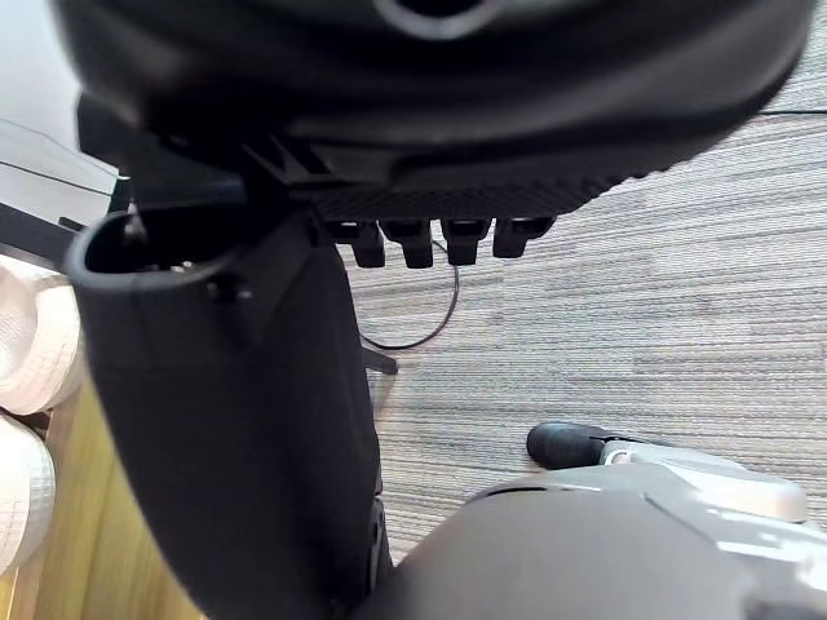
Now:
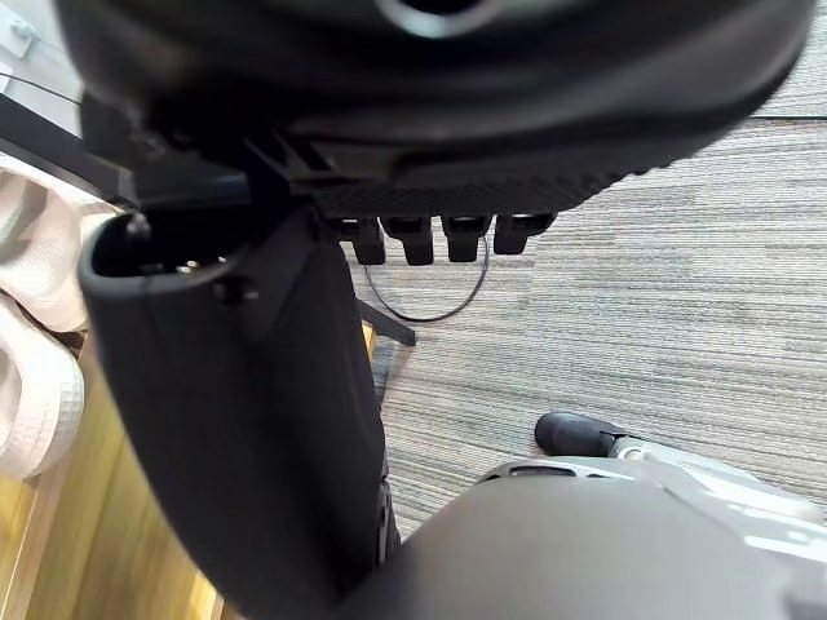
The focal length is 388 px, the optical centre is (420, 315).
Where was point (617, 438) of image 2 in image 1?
[606, 442]
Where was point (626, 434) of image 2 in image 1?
[614, 437]
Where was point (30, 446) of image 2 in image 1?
[1, 541]
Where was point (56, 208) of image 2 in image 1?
[9, 285]
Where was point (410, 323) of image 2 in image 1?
[389, 352]
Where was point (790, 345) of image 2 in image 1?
[755, 330]
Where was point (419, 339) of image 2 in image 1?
[400, 366]
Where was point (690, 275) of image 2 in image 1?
[652, 274]
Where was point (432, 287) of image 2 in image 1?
[407, 313]
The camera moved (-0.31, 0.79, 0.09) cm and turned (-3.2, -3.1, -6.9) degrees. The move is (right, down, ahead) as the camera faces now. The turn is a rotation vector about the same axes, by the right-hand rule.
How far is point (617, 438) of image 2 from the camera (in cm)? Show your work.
Same point in image 1: (606, 442)
Lens distortion: small
With the camera's turn undone = (606, 442) rotated by (3.2, 3.1, 6.9) degrees = (613, 444)
Shift in y = 444 − 438 = 6 px, too small to triangulate
Depth by eye ≈ 48.7 cm
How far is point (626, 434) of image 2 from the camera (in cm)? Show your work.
Same point in image 1: (614, 437)
Lens distortion: small
With the camera's turn undone = (614, 437) rotated by (3.2, 3.1, 6.9) degrees = (622, 440)
Shift in y = 440 − 434 = 6 px, too small to triangulate
Depth by eye ≈ 49.6 cm
